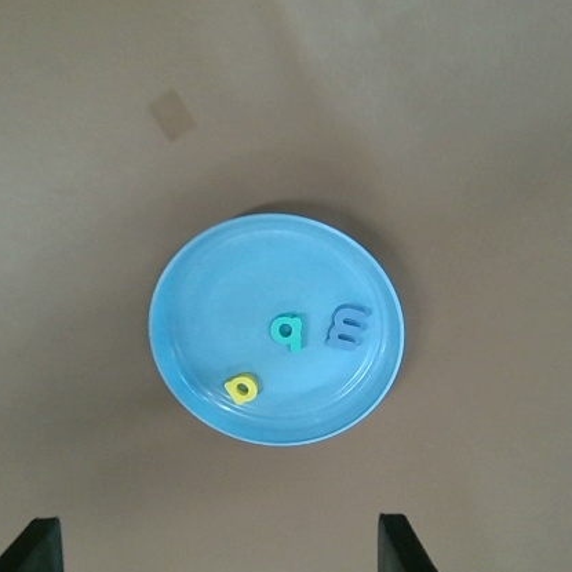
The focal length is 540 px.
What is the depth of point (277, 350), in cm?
43.8
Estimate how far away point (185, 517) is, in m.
0.53
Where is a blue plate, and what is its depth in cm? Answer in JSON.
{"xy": [274, 309], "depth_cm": 42.4}
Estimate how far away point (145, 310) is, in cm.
44.1
